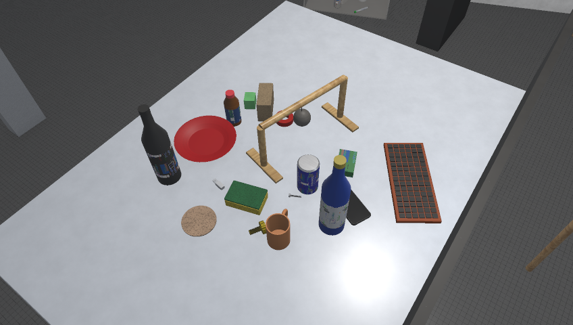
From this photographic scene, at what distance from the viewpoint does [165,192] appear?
132.1cm

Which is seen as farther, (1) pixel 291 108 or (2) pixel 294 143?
(2) pixel 294 143

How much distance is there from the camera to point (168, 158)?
125.4cm

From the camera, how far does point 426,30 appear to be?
2705 millimetres

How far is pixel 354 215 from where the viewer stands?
1.250m

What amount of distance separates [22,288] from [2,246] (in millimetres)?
166

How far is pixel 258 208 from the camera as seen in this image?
4.057ft

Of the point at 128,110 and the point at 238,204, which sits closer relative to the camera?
the point at 238,204

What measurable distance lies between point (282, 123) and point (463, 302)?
1.062m

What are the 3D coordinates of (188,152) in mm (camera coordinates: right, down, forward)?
(-325, -33, 1408)

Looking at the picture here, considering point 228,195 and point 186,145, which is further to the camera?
point 186,145

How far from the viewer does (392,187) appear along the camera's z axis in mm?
1302

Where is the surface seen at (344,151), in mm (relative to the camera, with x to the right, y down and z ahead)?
(190, -36, 1379)

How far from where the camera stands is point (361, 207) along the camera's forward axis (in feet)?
4.157

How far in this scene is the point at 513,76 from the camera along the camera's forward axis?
2.600 meters

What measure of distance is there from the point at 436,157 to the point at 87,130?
1.890 m

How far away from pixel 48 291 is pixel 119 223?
25.0 centimetres
